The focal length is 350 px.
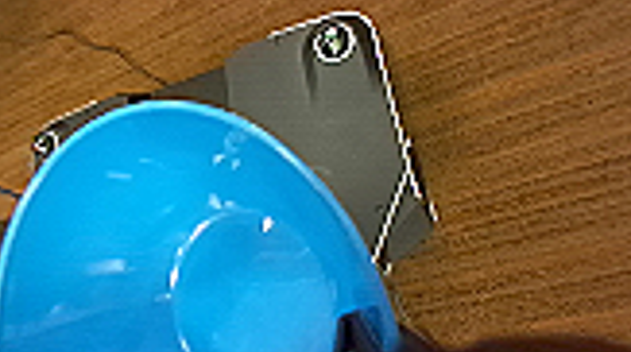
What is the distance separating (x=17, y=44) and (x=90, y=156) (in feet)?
3.888

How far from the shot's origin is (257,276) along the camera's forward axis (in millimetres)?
178

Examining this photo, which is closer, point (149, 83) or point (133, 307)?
point (133, 307)

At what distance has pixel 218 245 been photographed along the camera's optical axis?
0.616 feet

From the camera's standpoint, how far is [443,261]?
1.995 ft

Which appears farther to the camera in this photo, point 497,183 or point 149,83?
point 149,83

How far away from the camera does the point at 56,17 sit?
0.943 m

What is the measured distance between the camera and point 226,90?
58.1 centimetres

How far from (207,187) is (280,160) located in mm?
60

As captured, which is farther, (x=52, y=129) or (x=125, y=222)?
(x=52, y=129)

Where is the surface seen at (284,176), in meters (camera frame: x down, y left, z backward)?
(0.000, 0.013, -0.147)

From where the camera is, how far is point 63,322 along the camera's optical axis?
165 mm

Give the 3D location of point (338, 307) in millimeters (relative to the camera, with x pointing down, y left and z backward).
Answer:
(59, -10, -157)

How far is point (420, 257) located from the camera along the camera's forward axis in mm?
594

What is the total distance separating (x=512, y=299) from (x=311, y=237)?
2.103 feet

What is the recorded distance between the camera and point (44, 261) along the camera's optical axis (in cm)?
16.4

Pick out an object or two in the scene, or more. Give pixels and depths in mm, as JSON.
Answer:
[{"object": "glossy bright blue bowl", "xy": [183, 245], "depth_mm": 194}]

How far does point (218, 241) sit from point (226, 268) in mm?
15
